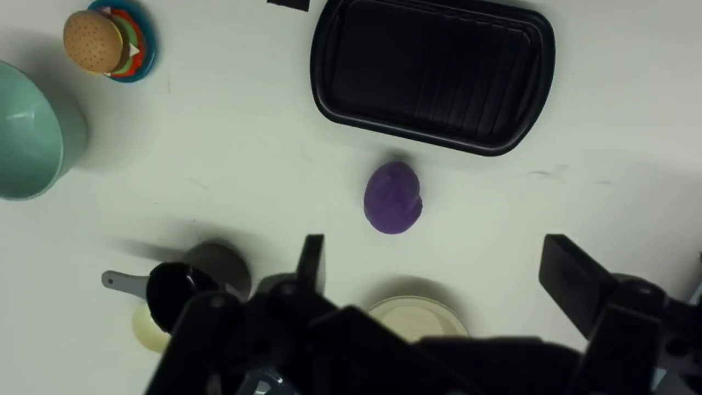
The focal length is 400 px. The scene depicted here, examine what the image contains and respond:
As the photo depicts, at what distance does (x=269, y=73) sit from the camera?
1.614ft

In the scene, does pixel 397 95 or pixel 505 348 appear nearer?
pixel 505 348

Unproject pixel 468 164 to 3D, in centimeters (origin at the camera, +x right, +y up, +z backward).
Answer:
(14.0, 4.1, -49.0)

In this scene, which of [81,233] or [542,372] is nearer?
[542,372]

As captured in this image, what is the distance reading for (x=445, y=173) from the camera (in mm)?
497

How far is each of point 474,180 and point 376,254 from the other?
161mm

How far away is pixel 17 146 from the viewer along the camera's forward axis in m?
0.54

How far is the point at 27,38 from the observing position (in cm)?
52.1

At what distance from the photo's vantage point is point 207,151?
53.5cm

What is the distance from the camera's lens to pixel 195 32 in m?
0.49

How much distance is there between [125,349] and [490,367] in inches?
28.85

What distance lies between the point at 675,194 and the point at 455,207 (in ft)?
0.81

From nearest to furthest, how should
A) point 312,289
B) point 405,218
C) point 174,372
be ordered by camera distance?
point 174,372, point 312,289, point 405,218

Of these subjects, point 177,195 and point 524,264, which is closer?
point 524,264

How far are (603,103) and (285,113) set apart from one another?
14.46 inches

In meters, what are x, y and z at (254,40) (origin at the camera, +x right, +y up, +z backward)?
(-0.118, 0.190, -0.483)

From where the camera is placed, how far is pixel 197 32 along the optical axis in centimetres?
48.9

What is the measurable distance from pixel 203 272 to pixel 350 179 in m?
0.21

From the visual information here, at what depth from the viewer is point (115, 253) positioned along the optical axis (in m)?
0.61

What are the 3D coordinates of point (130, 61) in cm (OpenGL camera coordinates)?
(-26.9, 16.6, -48.8)

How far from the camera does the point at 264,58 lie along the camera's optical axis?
487 mm

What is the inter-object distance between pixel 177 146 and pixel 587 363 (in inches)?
21.62

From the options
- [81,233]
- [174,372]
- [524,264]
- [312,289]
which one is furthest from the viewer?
[81,233]
